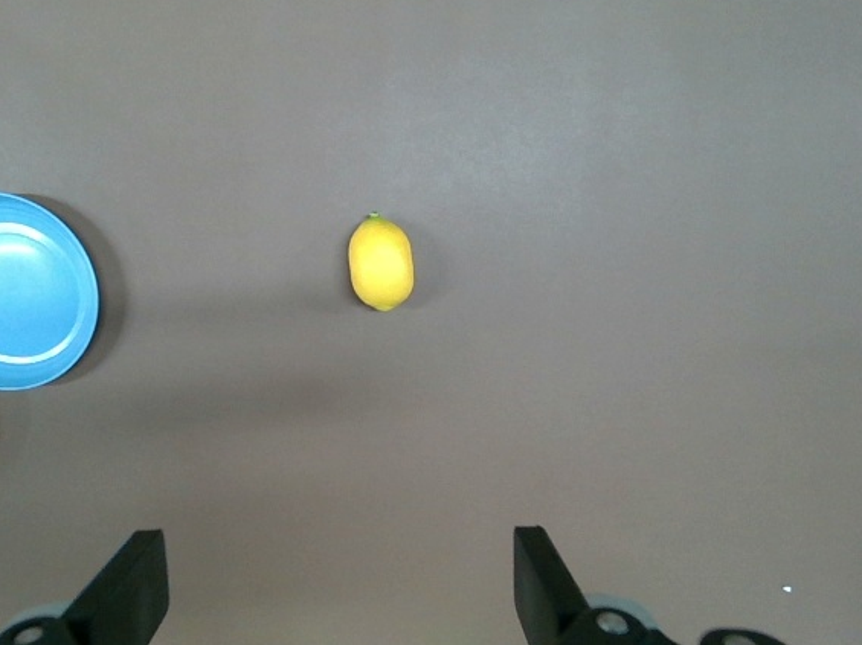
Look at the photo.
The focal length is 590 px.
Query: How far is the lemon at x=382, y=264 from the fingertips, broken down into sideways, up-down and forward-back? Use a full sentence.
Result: Reaching the lemon at x=382, y=264 means the fingers travel 1.6 cm to the right, 6.7 cm up and 38.1 cm forward.
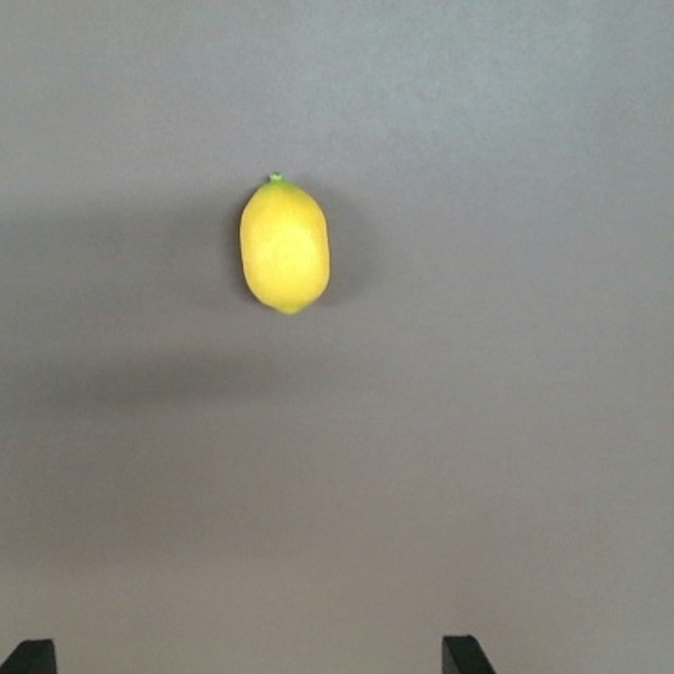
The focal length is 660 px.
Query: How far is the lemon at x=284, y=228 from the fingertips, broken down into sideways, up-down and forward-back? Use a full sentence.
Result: Reaching the lemon at x=284, y=228 means the fingers travel 0.7 cm to the right, 14.4 cm up and 27.4 cm forward.
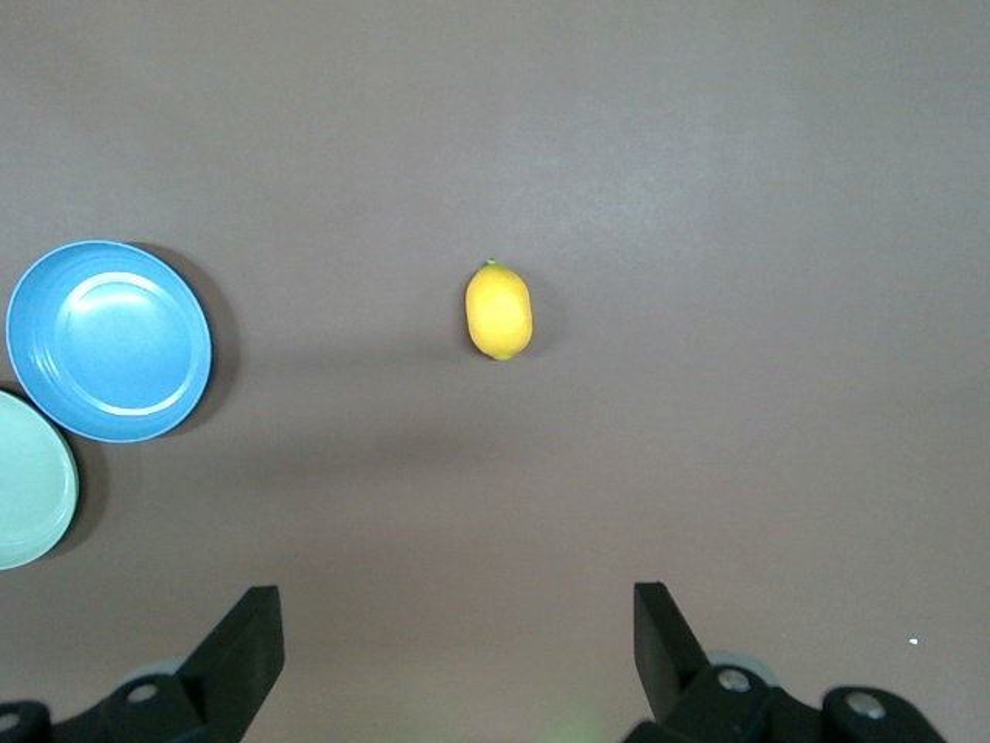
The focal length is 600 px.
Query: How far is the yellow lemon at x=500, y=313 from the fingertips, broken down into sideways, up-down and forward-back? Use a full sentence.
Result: Reaching the yellow lemon at x=500, y=313 means the fingers travel 1.6 cm to the right, 7.0 cm up and 37.8 cm forward.
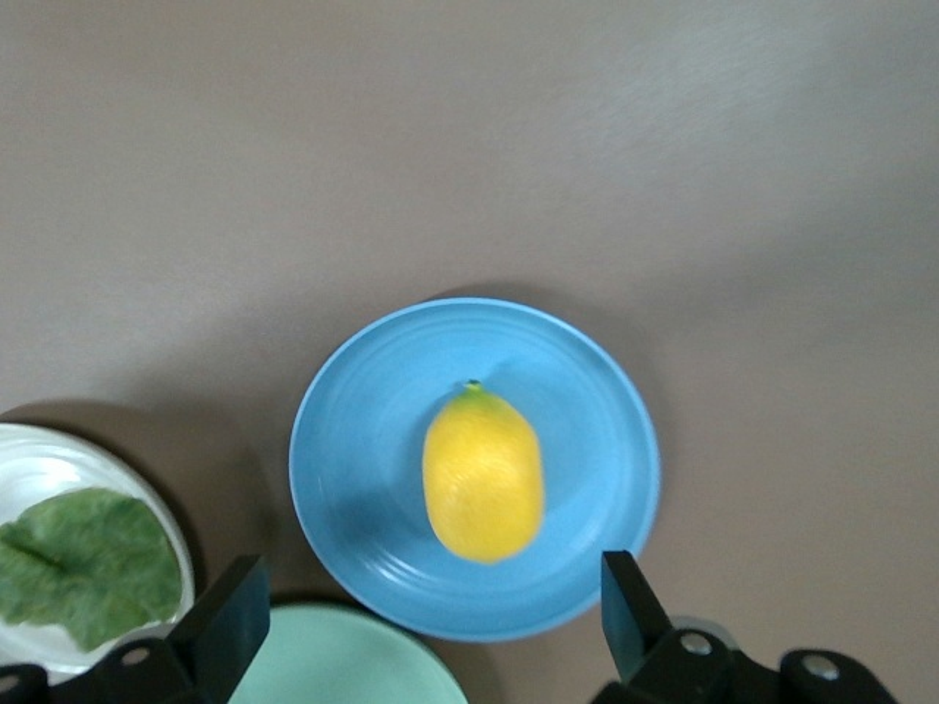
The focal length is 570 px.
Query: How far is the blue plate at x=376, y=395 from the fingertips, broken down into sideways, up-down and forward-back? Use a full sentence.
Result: Reaching the blue plate at x=376, y=395 means the fingers travel 4.1 cm to the left, 2.0 cm up and 15.2 cm forward.
